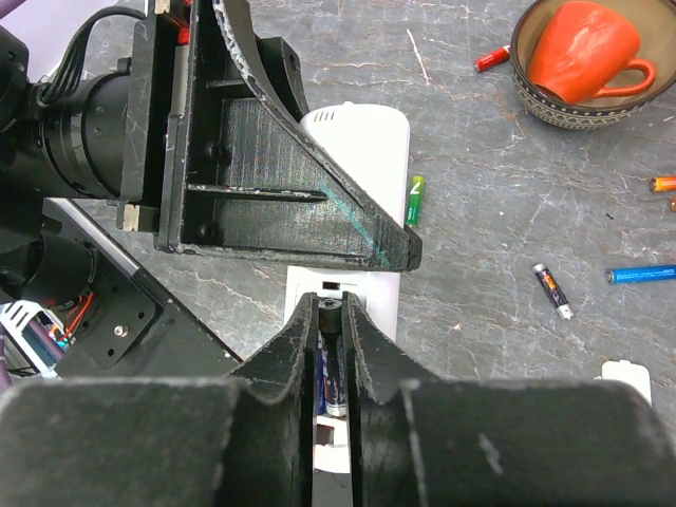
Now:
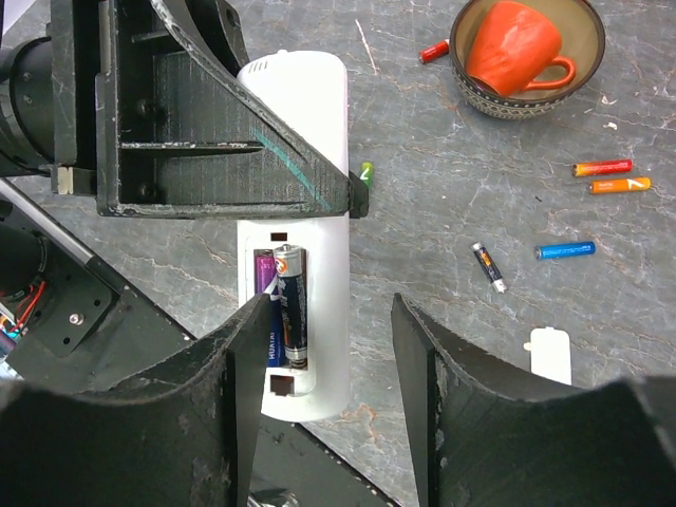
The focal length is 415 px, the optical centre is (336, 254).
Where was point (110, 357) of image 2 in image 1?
[151, 371]
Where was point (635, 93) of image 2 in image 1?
out of view
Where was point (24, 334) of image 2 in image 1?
[72, 343]
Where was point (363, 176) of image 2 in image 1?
[414, 191]
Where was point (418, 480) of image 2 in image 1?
on the gripper
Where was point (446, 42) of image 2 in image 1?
[504, 49]
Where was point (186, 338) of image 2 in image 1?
[227, 355]
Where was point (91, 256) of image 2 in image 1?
[137, 268]
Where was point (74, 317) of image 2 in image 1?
[119, 329]
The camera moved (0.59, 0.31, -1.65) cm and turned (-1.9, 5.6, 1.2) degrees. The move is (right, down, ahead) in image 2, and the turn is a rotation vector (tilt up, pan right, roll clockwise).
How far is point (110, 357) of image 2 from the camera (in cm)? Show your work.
In image 1: (151, 371)
Lens distortion: small
With the camera's turn undone = (151, 371) rotated by (1.9, -5.6, -1.2) degrees = (105, 366)
Disparity in y = 366 - 357 = 9 px, too small to triangulate
Depth by eye ≈ 34.9 cm
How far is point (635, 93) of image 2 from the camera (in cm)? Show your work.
In image 1: out of view, so can't triangulate
Depth by eye ≈ 35.2 cm
